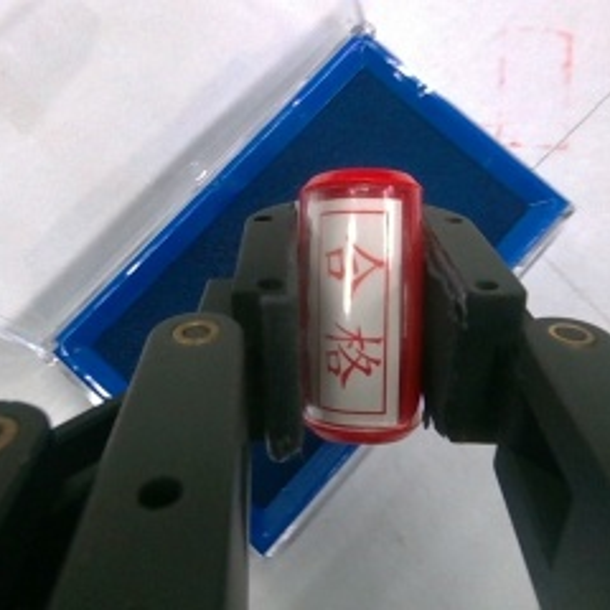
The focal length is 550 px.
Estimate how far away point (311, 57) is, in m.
0.183
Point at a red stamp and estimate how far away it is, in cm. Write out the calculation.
Position in the image: (362, 326)
Edges: (359, 169), (359, 443)
Apparent size = 443 - 169 = 274 px
True size ≈ 4.9 cm
Distance from the camera = focal length × true size / apparent size = 550 × 4.9 / 274 = 9.8 cm
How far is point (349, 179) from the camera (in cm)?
9.6
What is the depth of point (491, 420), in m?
0.090
